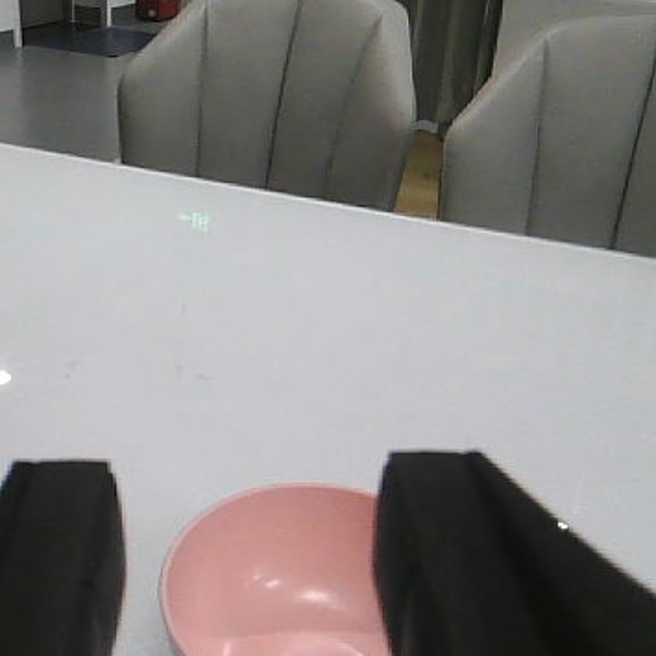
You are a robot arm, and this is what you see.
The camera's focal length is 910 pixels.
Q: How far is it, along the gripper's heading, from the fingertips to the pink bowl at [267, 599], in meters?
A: about 0.238 meters
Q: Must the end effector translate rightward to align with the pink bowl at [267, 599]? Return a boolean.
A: true
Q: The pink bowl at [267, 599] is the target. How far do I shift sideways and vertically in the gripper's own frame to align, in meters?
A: 0.013 meters to the right, then 0.212 meters down
